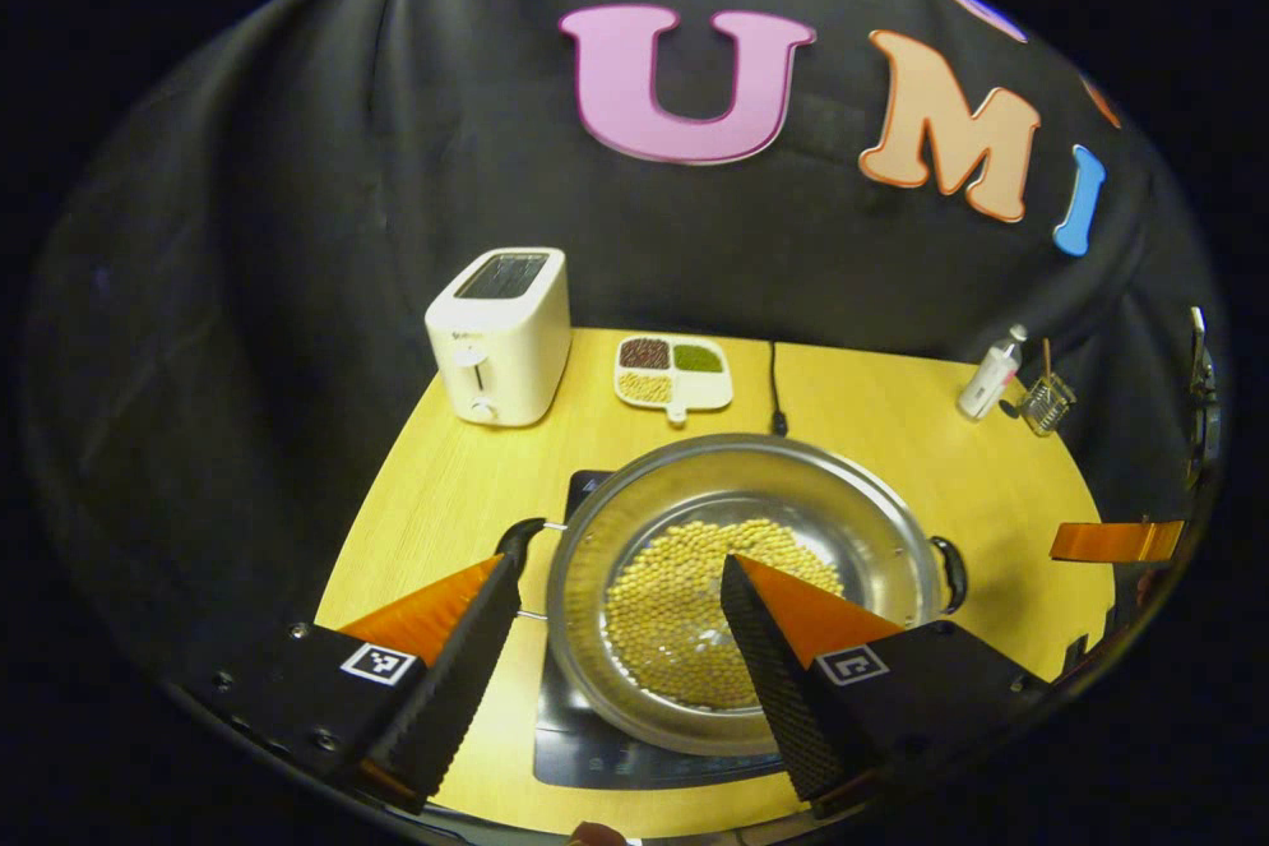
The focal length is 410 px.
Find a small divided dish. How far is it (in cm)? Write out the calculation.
Location: (674, 378)
Edges: (613, 377), (730, 382)
Size in pixels = sqrt((730 - 613)^2 + (382 - 377)^2) = 117 px
Physical size: about 16.0 cm
Depth = focal length * physical size / size in pixels = 410 * 16.0 / 117 = 56.1 cm
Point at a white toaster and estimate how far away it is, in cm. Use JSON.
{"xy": [498, 318], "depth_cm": 37.3}
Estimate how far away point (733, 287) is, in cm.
56.2
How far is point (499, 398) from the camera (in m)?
0.430
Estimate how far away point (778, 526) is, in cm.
30.8
